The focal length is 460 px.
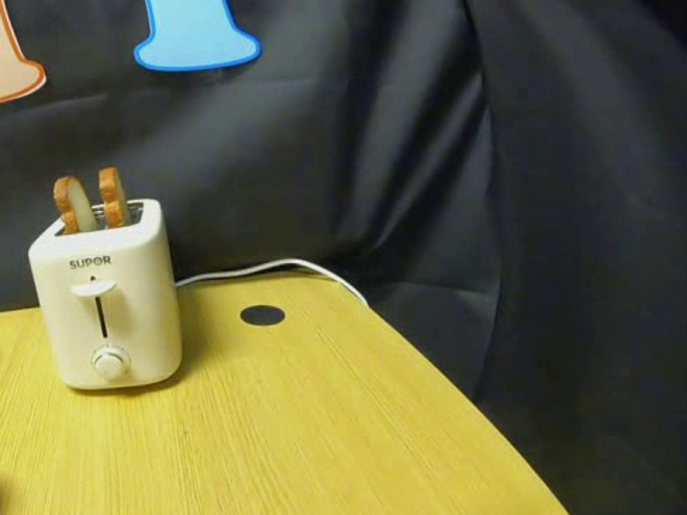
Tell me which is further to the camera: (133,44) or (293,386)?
(133,44)

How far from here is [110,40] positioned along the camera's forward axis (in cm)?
49.9

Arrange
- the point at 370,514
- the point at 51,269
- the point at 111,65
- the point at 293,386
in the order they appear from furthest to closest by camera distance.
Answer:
the point at 111,65 > the point at 293,386 > the point at 51,269 > the point at 370,514

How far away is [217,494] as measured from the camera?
260 mm

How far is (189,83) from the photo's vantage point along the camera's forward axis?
557 mm

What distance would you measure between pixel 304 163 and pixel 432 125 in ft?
0.750

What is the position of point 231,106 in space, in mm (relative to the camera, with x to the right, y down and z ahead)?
(-128, -235, 579)

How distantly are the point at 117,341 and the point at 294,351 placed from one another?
0.630ft

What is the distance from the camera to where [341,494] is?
0.274 meters

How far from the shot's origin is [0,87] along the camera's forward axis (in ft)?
1.479

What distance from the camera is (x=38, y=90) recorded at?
0.479 metres

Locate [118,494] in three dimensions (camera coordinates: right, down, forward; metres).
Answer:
(-0.144, 0.188, 0.244)

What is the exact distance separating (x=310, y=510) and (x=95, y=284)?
0.864 ft

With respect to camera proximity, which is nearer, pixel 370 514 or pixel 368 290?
pixel 370 514

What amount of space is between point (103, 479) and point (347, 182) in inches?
20.95

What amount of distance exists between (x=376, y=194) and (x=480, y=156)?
0.220 m

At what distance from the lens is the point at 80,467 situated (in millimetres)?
263

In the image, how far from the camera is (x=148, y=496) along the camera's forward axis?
0.815 ft

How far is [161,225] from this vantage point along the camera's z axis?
396mm

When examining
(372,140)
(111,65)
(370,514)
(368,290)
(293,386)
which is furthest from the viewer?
(368,290)

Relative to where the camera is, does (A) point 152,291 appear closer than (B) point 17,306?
Yes

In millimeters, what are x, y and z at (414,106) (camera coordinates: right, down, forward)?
(133, -257, 660)

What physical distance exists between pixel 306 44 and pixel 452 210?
1.139 ft
